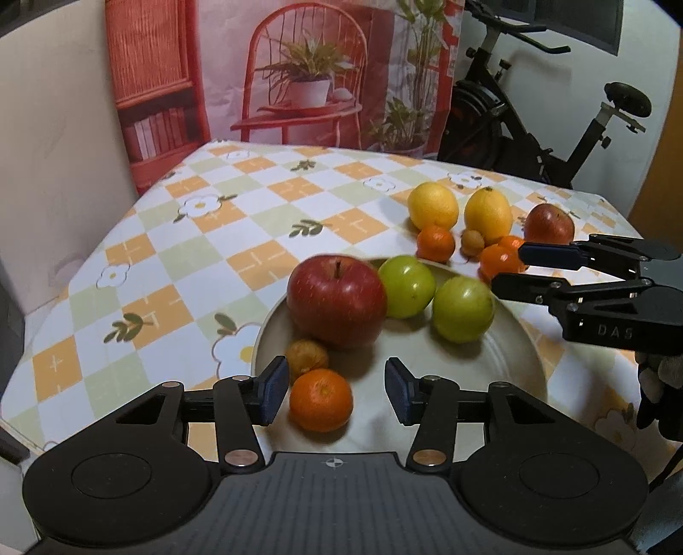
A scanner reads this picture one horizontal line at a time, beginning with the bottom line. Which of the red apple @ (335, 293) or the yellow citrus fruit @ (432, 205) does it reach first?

The red apple

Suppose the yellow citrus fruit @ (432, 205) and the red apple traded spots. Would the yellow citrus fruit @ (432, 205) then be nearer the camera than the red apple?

Yes

